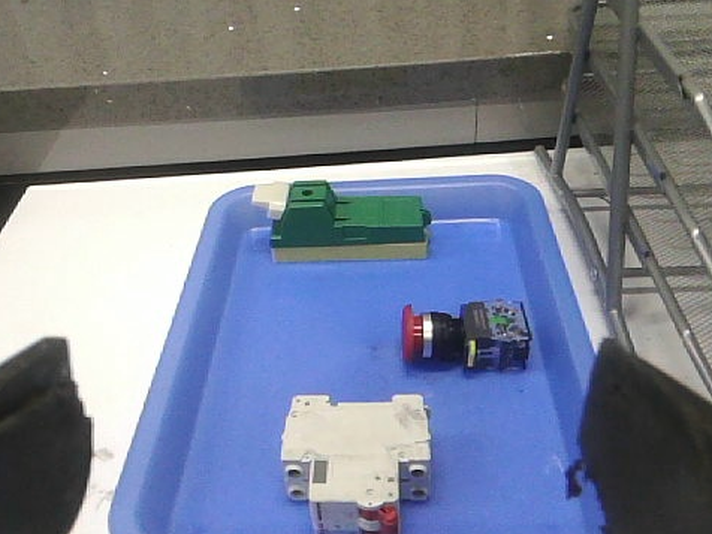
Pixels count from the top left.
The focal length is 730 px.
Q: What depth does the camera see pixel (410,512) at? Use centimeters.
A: About 39.1cm
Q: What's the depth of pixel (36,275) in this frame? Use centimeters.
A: About 57.5cm
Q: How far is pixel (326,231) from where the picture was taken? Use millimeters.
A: About 542mm
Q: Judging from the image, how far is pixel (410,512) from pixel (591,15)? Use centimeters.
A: About 33.4cm
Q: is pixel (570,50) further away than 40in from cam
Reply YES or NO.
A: NO
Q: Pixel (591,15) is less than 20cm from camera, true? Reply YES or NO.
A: NO
